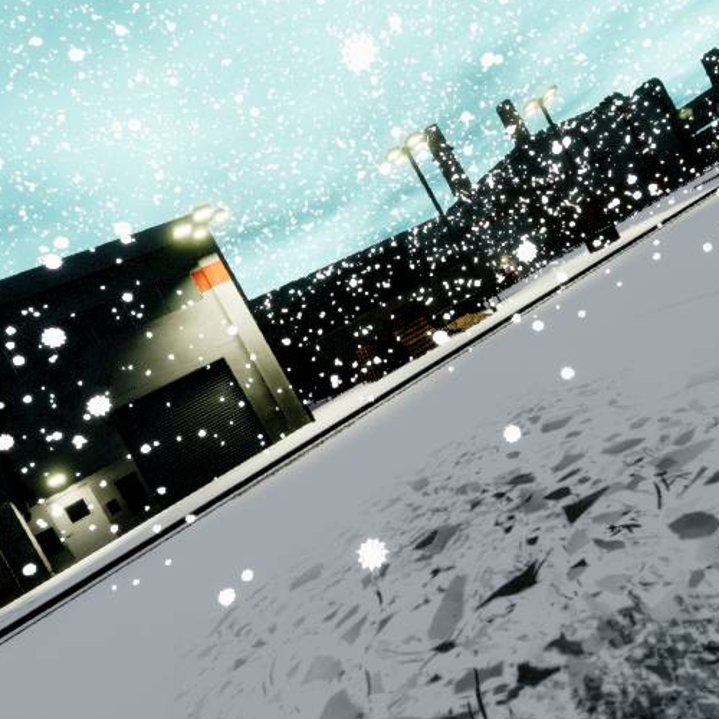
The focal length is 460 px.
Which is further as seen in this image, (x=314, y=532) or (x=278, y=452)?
(x=278, y=452)

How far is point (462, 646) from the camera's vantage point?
2.92 meters

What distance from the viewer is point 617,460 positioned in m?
3.95

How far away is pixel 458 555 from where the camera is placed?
3.93 meters

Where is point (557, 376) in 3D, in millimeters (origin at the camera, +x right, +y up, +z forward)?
(3288, -272, 7492)

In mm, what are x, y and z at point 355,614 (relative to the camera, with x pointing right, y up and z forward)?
(-23, -2157, 3957)

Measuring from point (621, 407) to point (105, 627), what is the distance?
28.3 ft

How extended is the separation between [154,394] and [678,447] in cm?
2008

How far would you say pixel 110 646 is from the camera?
22.5ft

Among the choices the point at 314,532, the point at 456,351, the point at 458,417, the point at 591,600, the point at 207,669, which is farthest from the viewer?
the point at 456,351

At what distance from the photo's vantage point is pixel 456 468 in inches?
236

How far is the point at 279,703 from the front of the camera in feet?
11.2

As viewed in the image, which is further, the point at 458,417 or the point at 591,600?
the point at 458,417

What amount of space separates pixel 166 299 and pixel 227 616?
694 inches

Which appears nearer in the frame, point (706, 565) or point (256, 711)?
point (706, 565)

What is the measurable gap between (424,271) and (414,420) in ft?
96.8

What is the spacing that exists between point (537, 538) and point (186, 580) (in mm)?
6632

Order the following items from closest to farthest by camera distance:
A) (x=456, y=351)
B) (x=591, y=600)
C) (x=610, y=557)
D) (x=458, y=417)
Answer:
(x=591, y=600) < (x=610, y=557) < (x=458, y=417) < (x=456, y=351)

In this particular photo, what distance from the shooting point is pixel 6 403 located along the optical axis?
18.0 metres

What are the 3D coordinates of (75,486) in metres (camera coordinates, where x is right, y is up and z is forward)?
(-10.90, -4.89, 18.41)

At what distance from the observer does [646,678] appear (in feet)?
6.80

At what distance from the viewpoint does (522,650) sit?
103 inches

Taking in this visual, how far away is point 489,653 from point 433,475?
349 centimetres
